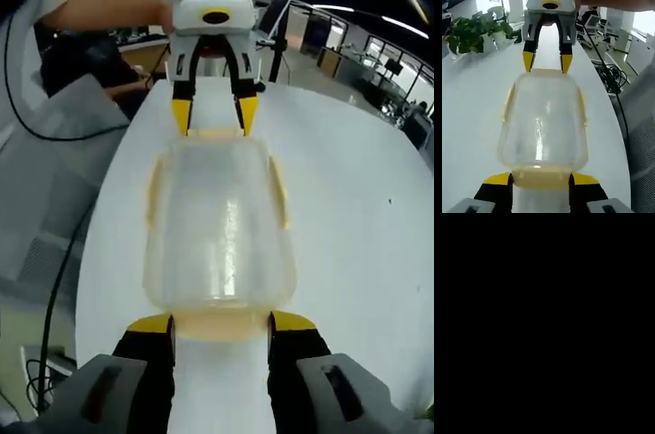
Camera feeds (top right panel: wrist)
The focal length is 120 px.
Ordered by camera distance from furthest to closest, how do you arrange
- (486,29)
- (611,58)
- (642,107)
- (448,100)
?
1. (611,58)
2. (486,29)
3. (448,100)
4. (642,107)

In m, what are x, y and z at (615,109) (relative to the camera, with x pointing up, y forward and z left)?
(-0.003, 0.305, -0.193)

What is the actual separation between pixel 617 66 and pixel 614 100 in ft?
1.200

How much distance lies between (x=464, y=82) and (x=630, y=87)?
0.601 metres

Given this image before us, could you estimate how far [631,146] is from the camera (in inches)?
8.76

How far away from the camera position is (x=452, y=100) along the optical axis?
13.35 inches

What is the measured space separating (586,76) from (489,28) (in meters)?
0.516

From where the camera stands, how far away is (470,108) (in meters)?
0.307

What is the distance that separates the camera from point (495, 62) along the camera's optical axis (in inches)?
18.96

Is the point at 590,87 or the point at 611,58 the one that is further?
the point at 611,58

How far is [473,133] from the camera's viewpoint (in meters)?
0.252

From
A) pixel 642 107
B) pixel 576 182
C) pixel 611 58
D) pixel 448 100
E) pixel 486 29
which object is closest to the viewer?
pixel 576 182

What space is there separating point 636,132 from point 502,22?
757 mm

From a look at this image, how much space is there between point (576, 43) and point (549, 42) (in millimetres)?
166

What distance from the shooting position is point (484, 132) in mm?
254

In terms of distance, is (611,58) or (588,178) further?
(611,58)

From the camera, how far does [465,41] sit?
413 millimetres

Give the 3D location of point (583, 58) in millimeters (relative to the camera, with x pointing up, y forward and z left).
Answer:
(218, 488, -156)

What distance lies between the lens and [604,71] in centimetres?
61.0

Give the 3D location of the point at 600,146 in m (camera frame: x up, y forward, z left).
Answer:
(-0.084, 0.225, -0.111)

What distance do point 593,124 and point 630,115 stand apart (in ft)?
0.375

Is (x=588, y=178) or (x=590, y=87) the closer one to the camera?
(x=588, y=178)

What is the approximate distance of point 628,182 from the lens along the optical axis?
0.165m
